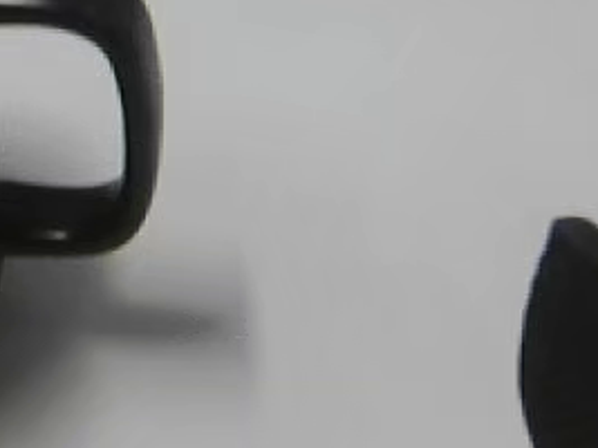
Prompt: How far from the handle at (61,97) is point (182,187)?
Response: ~3.6 cm

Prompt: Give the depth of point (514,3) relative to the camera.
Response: ~26.5 cm

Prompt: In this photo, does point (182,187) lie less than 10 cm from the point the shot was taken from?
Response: no

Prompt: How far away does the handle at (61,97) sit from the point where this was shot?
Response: ~22.8 cm

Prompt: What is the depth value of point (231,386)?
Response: ~18.9 cm

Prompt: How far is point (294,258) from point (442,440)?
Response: ~4.2 cm

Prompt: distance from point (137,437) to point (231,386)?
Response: ~1.8 cm

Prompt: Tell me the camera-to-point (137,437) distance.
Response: ~18.1 cm

